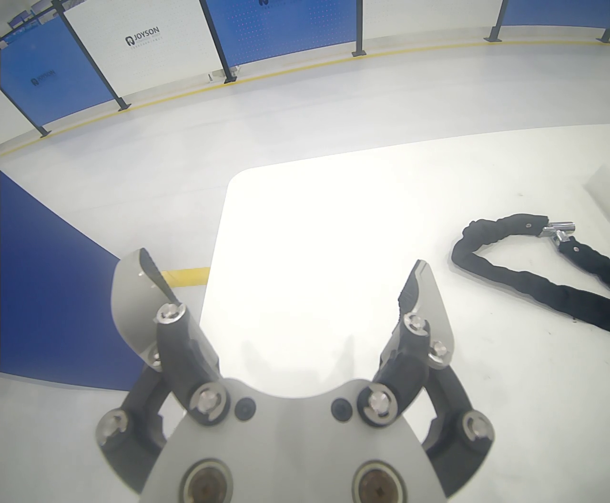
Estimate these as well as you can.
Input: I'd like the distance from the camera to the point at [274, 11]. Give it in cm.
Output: The depth is 218.4 cm.
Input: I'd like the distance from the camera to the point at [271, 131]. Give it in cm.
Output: The depth is 188.2 cm.
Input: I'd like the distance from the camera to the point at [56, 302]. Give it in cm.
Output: The depth is 58.2 cm.
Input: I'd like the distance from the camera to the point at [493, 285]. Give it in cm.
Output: The depth is 28.8 cm.
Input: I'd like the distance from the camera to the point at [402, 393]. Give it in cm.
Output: The depth is 6.8 cm.
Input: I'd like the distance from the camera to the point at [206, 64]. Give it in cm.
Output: The depth is 258.5 cm.
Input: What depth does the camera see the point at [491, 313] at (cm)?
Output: About 26.8 cm.
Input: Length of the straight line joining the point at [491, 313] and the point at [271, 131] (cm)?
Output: It comes to 199.2 cm.
